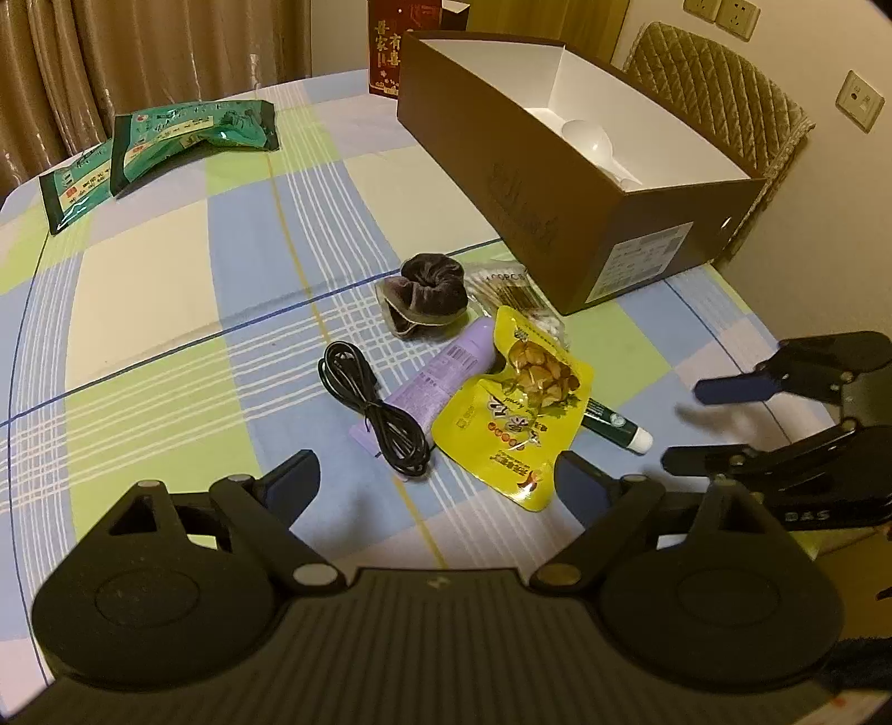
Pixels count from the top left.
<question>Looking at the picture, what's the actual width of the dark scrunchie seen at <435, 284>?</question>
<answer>2.3 inches</answer>
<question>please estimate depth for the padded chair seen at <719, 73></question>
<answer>20.5 inches</answer>
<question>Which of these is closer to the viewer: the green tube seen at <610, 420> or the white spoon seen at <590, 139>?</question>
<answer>the green tube</answer>
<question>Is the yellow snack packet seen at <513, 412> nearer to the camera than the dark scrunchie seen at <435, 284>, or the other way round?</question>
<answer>the yellow snack packet</answer>
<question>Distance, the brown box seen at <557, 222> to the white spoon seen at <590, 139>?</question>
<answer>10.2 inches</answer>
